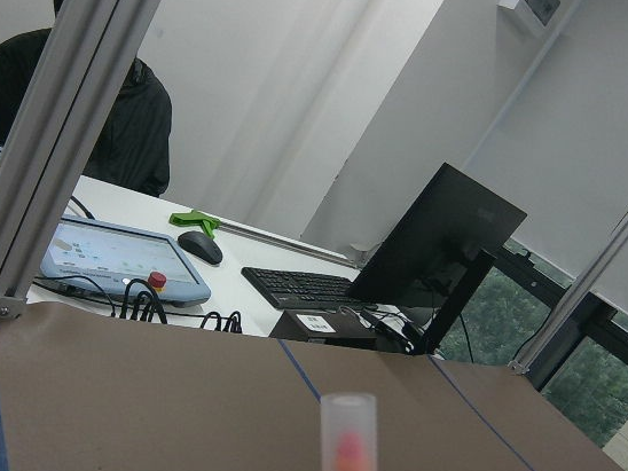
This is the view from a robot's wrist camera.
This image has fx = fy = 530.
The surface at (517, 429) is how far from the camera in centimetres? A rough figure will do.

99 cm from the camera.

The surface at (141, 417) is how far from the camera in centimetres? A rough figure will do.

51 cm from the camera.

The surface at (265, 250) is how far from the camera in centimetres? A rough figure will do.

145 cm from the camera.

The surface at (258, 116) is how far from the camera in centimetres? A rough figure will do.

275 cm from the camera.

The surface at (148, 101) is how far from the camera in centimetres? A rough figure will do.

155 cm from the camera.

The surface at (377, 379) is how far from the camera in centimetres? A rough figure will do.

86 cm from the camera.

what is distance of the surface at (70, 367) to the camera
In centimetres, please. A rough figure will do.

The depth is 52 cm.

